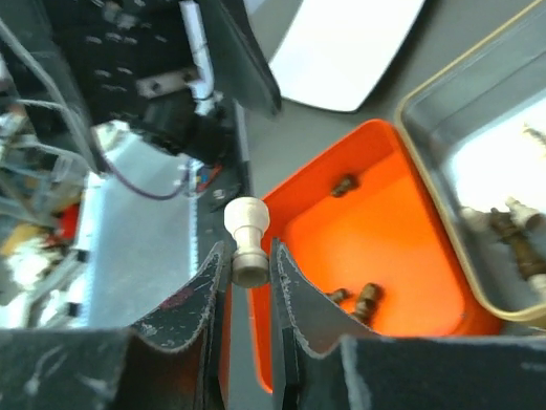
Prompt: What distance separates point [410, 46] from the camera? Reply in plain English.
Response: Somewhere near 0.414 meters.

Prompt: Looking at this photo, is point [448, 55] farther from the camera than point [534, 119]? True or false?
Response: True

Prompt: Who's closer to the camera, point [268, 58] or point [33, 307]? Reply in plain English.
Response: That would be point [268, 58].

